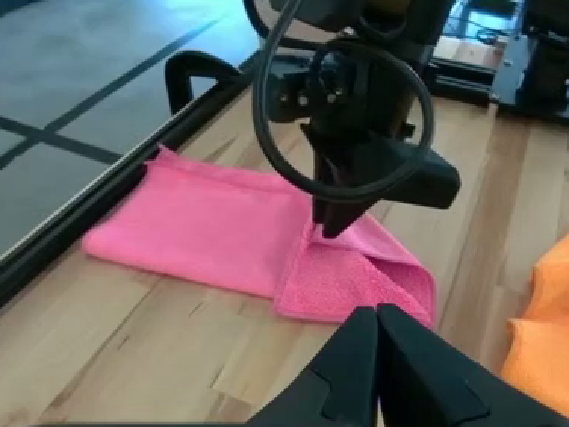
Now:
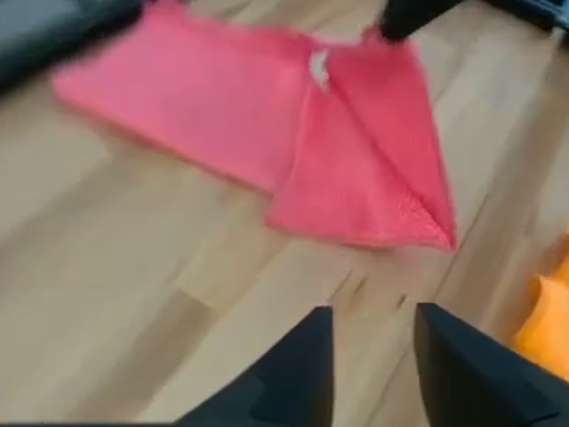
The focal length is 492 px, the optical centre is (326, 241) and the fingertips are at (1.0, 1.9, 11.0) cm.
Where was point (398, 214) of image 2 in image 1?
[383, 292]
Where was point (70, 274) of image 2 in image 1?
[130, 398]
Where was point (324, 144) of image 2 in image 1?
[312, 250]
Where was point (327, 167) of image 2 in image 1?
[317, 267]
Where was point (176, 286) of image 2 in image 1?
[216, 389]
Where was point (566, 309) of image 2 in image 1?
[539, 343]
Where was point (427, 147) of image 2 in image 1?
[393, 239]
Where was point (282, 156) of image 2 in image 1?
[280, 267]
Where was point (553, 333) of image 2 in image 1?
[530, 367]
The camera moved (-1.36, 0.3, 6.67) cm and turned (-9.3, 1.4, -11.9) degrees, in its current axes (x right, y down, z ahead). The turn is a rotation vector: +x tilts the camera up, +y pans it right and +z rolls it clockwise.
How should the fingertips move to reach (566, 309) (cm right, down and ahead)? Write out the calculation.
In image 1: (539, 343)
Lens distortion: small
With the camera's turn undone = (539, 343) rotated by (9.3, -1.4, 11.9) degrees = (503, 300)
Parallax in x = 503 - 566 = -63 px
Pixels from centre = 503 - 326 = 177 px
Depth = (focal length * move right - pixels from centre * move ahead) / parallax = (492 * (-1.36) - 177 * 6.67) / (-63) = (-669.12 - 1180.59) / (-63) = -1849.71 / (-63) = 29.4 cm
Right of the camera: about 14.5 cm
Down from the camera: about 4.1 cm
Offset = (right, down, depth) - fingertips = (14.5, 4.1, 29.4) - (1.0, 1.9, 11.0) = (13.5, 2.2, 18.4) cm
Is that point where the fingertips would close? no
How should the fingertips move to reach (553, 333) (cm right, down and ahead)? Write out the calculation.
In image 1: (530, 367)
Lens distortion: small
With the camera's turn undone = (530, 367) rotated by (9.3, -1.4, 11.9) degrees = (489, 320)
Parallax in x = 489 - 553 = -64 px
Pixels from centre = 489 - 326 = 163 px
Depth = (focal length * move right - pixels from centre * move ahead) / parallax = (492 * (-1.36) - 163 * 6.67) / (-64) = (-669.12 - 1087.21) / (-64) = -1756.33 / (-64) = 27.4 cm
Right of the camera = (x - centre x) * depth / focal length = (553 - 326) * 27.4 / 492 = 12.6 cm
Down from the camera = (y - centre y) * depth / focal length = (333 - 241) * 27.4 / 492 = 5.1 cm
Offset = (right, down, depth) - fingertips = (12.6, 5.1, 27.4) - (1.0, 1.9, 11.0) = (11.6, 3.2, 16.4) cm
Is that point where the fingertips would close? no
